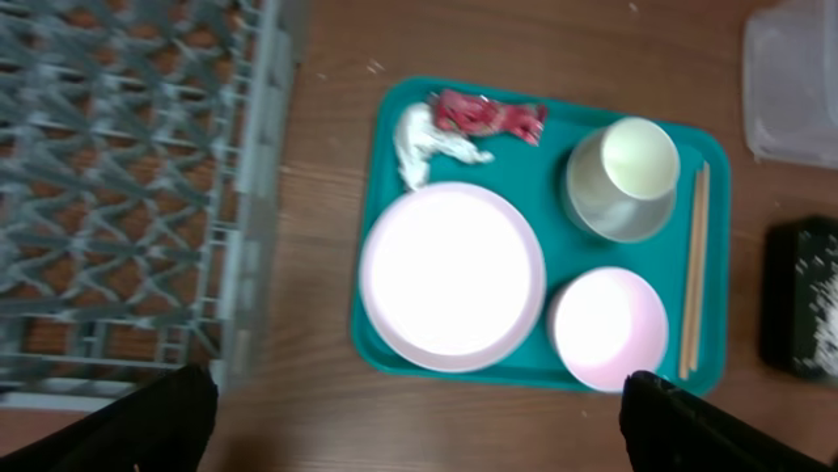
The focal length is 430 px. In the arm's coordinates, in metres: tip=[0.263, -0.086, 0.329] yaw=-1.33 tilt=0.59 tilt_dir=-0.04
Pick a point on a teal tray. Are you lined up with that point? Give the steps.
Teal tray: at (521, 172)
Going straight down, the gripper lands at: (356, 307)
Error right in the picture ≈ 0.175 m
Error up in the picture ≈ 0.144 m
Picture right, in the arm's axes = (cos(yaw), sin(yaw)) = (cos(-1.33), sin(-1.33)) = (0.238, -0.971)
Picture up, in the arm's axes = (-sin(yaw), cos(yaw)) = (0.971, 0.238)
Move = error right × picture right + error up × picture up = 0.175 × (0.238, -0.971) + 0.144 × (0.971, 0.238) = (0.181, -0.136) m
New position = tip + move = (0.263, -0.086) + (0.181, -0.136) = (0.444, -0.222) m
Distance to move = √(0.181² + (-0.136)²) = 0.226 m
Lined up (within 0.02 m)? 0.226 ≥ 0.02, so no
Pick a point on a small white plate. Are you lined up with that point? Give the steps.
Small white plate: at (452, 257)
Going straight down, the gripper lands at: (356, 307)
Error right in the picture ≈ 0.097 m
Error up in the picture ≈ 0.050 m
Picture right, in the arm's axes = (cos(yaw), sin(yaw)) = (cos(-1.33), sin(-1.33)) = (0.238, -0.971)
Picture up, in the arm's axes = (-sin(yaw), cos(yaw)) = (0.971, 0.238)
Move = error right × picture right + error up × picture up = 0.097 × (0.238, -0.971) + 0.050 × (0.971, 0.238) = (0.072, -0.082) m
New position = tip + move = (0.263, -0.086) + (0.072, -0.082) = (0.335, -0.168) m
Distance to move = √(0.072² + (-0.082)²) = 0.109 m
Lined up (within 0.02 m)? 0.109 ≥ 0.02, so no
